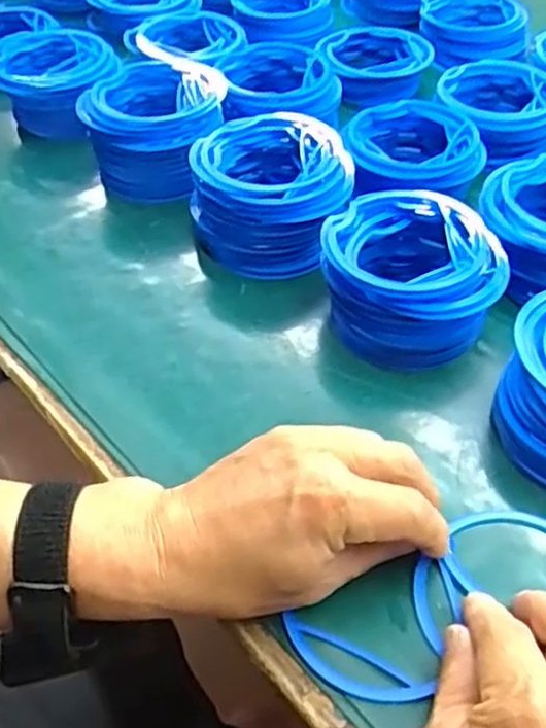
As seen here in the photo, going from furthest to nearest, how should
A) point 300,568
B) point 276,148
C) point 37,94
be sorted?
1. point 37,94
2. point 276,148
3. point 300,568

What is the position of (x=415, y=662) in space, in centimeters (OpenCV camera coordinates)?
(6.3, 13.2, 32.4)

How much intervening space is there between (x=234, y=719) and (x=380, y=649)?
0.724 m

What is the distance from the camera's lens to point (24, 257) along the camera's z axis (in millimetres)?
526

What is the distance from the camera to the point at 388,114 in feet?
1.871

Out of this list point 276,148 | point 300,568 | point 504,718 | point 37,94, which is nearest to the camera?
point 504,718

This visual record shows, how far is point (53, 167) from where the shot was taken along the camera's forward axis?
613 millimetres

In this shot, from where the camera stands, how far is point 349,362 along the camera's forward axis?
1.474ft

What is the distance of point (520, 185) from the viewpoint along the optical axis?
1.625 feet

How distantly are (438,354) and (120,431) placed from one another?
0.190 meters

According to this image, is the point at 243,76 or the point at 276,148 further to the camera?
the point at 243,76

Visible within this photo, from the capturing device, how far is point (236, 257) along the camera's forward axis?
1.655 feet

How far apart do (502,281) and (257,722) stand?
0.758 metres

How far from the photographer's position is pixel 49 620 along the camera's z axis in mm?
306

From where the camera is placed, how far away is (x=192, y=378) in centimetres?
44.2

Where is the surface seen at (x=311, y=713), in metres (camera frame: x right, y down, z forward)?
(0.016, 0.149, 0.313)

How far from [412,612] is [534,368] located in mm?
136

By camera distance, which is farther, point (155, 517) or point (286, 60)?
point (286, 60)

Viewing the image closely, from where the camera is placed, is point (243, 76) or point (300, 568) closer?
point (300, 568)

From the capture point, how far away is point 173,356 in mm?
452

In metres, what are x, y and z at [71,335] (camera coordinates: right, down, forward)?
(-0.127, -0.018, 0.471)

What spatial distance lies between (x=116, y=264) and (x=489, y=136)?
303 mm
